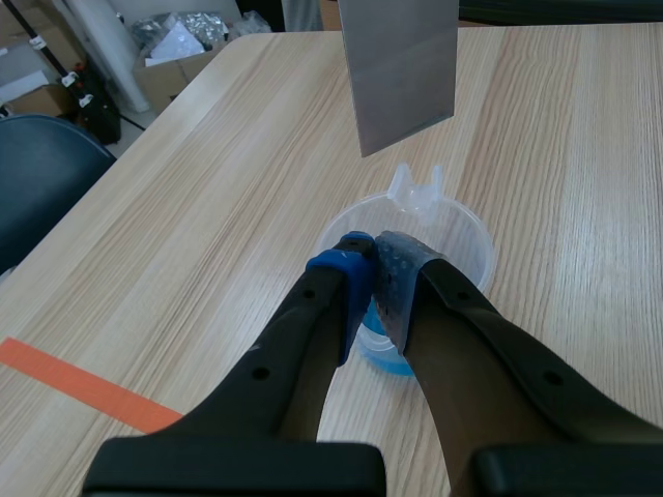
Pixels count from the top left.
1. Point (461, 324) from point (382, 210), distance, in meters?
0.16 m
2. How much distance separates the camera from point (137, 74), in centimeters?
176 cm
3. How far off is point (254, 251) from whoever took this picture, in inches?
14 in
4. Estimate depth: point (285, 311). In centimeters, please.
9 cm
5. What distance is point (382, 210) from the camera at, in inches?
10 in
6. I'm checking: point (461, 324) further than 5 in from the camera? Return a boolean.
false
